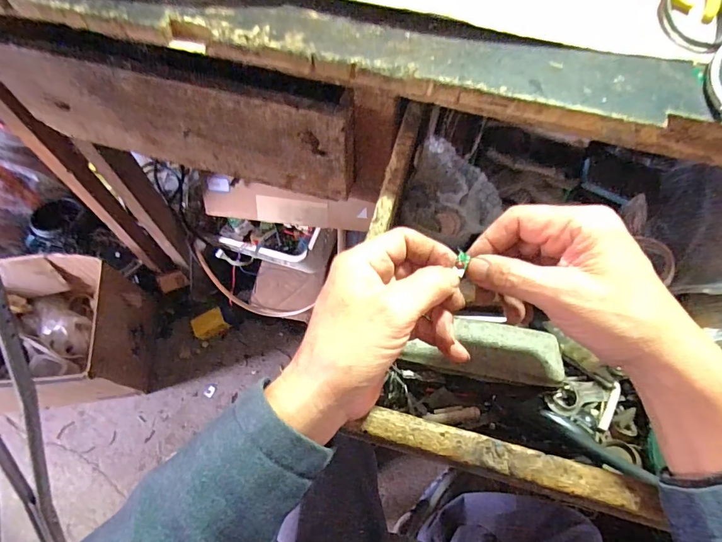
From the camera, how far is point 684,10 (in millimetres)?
325

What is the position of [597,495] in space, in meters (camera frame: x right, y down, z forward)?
(0.147, 0.139, 0.255)

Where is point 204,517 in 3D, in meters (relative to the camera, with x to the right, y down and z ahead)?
(-0.083, 0.131, 0.219)

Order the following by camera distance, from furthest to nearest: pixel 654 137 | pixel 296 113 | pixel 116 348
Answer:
1. pixel 116 348
2. pixel 296 113
3. pixel 654 137

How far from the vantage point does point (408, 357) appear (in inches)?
14.12

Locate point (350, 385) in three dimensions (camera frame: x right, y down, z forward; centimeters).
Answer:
(-0.6, 6.3, 22.6)

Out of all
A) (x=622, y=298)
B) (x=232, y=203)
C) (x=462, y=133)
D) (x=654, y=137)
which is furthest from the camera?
(x=232, y=203)

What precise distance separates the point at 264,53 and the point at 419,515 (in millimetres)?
821

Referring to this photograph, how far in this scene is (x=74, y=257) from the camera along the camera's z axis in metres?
0.845

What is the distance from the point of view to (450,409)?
13.88 inches

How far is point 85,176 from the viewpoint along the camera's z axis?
2.363 ft

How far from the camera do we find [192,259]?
35.28 inches

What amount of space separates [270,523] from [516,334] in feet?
0.821

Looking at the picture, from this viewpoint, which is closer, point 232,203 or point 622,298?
point 622,298

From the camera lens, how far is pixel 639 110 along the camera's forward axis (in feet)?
0.915

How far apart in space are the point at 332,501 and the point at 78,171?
26.45 inches

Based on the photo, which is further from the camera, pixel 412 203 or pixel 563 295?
pixel 412 203

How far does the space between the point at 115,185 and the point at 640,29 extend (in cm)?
74.1

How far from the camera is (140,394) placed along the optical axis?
3.155 ft

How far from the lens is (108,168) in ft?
2.157

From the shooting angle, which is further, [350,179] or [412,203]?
[350,179]

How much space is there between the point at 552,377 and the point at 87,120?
1.850 feet

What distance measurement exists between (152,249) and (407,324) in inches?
33.40
